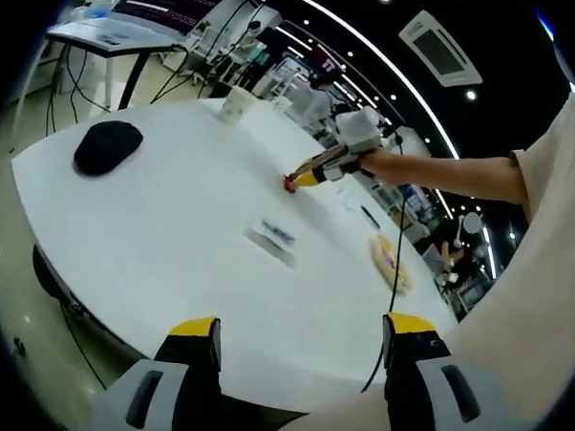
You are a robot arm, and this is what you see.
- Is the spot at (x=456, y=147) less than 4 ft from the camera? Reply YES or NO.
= NO.
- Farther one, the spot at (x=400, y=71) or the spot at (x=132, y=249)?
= spot at (x=400, y=71)
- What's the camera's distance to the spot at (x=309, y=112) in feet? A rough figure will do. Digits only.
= 6
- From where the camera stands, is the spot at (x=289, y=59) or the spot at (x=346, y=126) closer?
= spot at (x=346, y=126)
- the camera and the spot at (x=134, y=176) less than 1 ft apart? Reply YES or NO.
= YES.
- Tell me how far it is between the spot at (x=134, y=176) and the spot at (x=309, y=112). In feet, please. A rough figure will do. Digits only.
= 7
